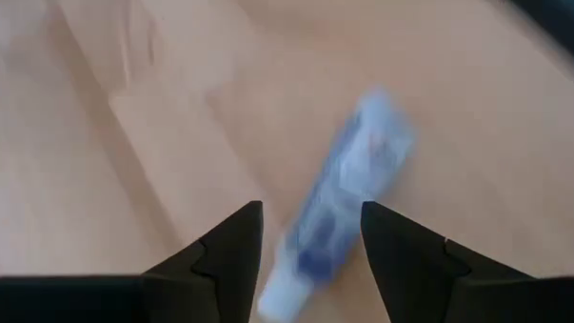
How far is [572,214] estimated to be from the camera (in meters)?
0.136

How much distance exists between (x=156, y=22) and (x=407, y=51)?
0.153m

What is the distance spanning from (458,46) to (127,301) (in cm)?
18.5

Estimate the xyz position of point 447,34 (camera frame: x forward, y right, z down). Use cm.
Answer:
(16.5, 8.7, -6.8)

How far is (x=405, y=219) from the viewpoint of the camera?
87mm

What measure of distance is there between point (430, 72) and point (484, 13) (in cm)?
4.6

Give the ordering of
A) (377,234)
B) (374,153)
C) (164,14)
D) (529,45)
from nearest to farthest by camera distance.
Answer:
(377,234), (374,153), (529,45), (164,14)

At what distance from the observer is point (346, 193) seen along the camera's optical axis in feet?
0.444

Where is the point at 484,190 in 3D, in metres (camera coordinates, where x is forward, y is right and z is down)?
(0.144, 0.093, 0.013)

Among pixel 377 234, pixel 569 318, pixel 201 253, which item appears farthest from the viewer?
pixel 377 234

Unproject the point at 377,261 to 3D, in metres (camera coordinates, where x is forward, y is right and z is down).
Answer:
(0.091, 0.027, 0.030)

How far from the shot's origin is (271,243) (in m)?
0.151

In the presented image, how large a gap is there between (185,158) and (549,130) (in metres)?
0.183

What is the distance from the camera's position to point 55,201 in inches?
6.77

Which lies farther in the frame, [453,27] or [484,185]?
[453,27]

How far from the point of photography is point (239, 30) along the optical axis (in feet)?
0.602

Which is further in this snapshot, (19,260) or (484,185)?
(19,260)

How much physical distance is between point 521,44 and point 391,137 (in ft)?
0.297

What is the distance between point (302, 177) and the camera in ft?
0.514

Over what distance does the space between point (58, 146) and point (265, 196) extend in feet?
0.425

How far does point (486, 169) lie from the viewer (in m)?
0.146

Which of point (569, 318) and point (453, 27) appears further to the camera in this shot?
point (453, 27)

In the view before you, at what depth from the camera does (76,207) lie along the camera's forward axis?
0.556ft
